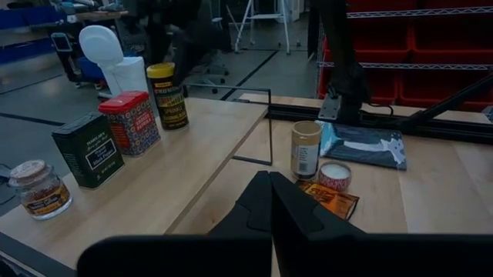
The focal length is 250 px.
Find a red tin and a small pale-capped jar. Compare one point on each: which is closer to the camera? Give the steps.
Red tin: pixel (132, 121), depth ≈ 35.2 cm
Small pale-capped jar: pixel (36, 187), depth ≈ 26.2 cm
Comparison: 26.2 < 35.2
Answer: small pale-capped jar
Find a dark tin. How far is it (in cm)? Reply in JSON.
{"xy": [88, 148], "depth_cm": 29.7}
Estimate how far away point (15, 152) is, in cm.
218.0
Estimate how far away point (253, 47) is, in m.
5.047
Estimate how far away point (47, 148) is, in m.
2.214
